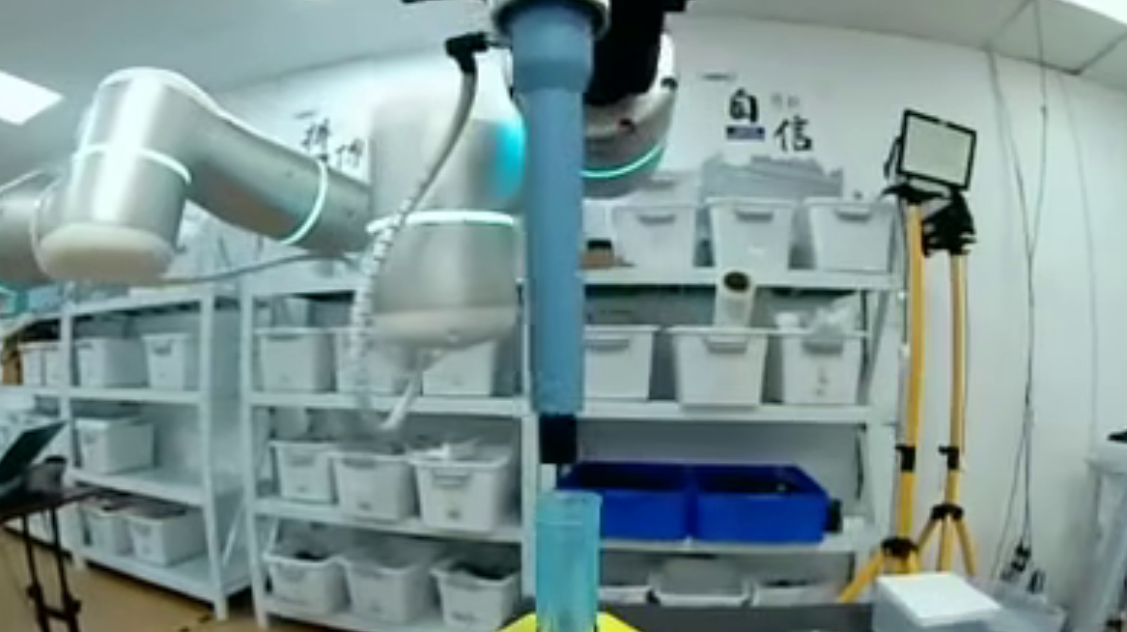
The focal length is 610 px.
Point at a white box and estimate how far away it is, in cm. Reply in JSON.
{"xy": [717, 360], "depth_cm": 176.1}
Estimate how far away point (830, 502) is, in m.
1.894
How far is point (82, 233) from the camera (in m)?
0.359
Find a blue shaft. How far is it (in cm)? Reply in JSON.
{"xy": [549, 27], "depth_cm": 10.1}
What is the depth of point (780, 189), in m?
2.258
